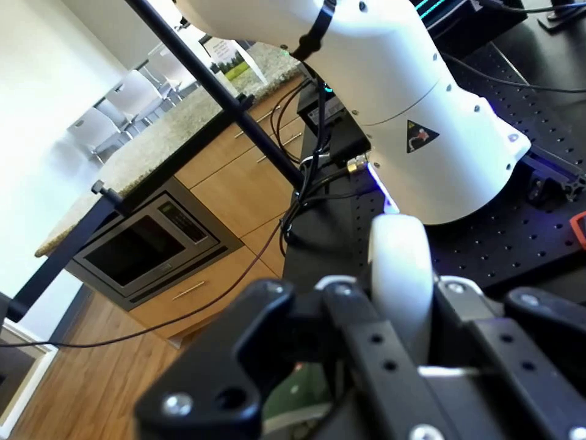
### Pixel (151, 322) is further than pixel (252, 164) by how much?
0.497 meters.

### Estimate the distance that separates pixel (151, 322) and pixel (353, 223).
1.841 meters.

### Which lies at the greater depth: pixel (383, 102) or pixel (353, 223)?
Pixel (353, 223).

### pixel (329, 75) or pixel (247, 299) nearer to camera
Pixel (247, 299).

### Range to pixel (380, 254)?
0.134 meters.

